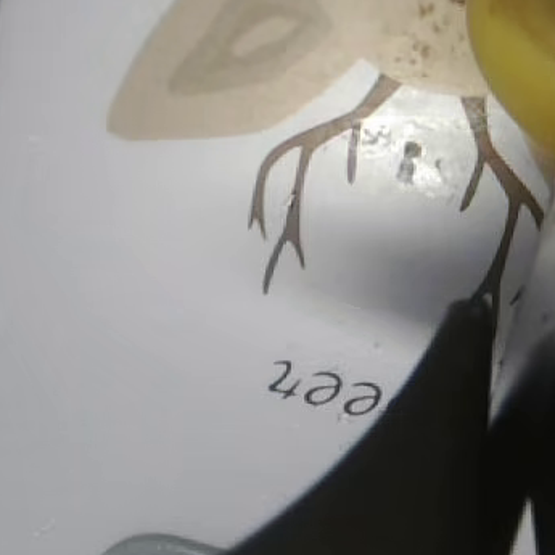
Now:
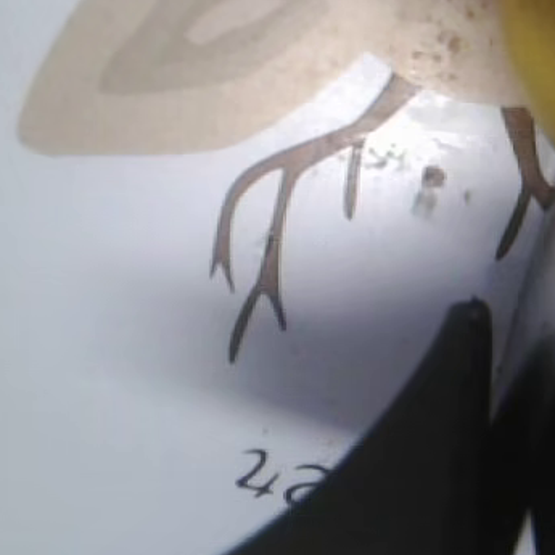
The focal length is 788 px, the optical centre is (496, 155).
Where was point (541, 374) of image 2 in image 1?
on the gripper
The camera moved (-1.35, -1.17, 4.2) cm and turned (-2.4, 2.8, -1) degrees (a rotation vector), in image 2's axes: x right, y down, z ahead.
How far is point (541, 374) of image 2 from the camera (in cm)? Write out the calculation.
In image 1: it moves with the camera, so can't triangulate
Depth ≈ 9.7 cm
